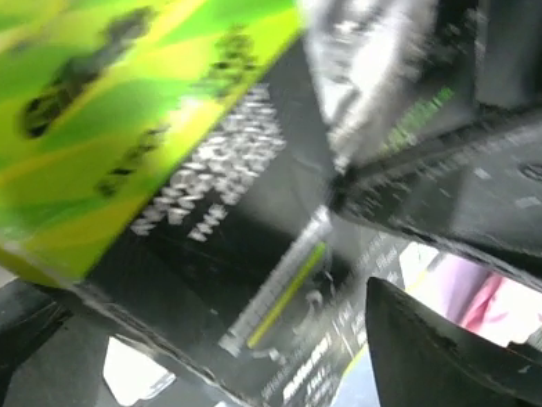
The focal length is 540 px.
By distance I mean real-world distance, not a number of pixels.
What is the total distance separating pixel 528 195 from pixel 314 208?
4.2cm

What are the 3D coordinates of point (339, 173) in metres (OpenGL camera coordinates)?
(0.014, 0.006, -0.114)

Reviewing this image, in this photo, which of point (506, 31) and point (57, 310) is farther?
point (506, 31)

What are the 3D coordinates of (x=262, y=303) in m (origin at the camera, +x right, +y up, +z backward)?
(-0.002, -0.021, -0.113)

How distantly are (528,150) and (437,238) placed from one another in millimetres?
26

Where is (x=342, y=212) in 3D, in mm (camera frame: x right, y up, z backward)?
(15, -2, -119)

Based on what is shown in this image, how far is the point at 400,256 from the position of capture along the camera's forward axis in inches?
6.14

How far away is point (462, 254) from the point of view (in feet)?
0.39

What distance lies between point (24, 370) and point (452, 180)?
0.09m

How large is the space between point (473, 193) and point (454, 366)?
1.47 inches

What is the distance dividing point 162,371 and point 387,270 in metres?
0.12

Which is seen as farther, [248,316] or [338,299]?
[338,299]

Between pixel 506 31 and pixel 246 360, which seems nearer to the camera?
pixel 246 360

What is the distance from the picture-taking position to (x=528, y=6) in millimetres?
166

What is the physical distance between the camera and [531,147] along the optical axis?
103 mm

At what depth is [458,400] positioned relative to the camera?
0.09 metres

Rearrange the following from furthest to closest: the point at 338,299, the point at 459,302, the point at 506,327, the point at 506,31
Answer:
the point at 506,327 → the point at 459,302 → the point at 506,31 → the point at 338,299

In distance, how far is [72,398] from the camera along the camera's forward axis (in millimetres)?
112

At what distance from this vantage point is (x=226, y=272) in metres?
0.10

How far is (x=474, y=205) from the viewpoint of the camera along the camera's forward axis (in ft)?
0.37

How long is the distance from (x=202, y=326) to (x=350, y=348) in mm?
69

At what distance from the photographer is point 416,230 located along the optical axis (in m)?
0.12

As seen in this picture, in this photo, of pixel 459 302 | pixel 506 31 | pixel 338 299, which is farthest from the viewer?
pixel 459 302
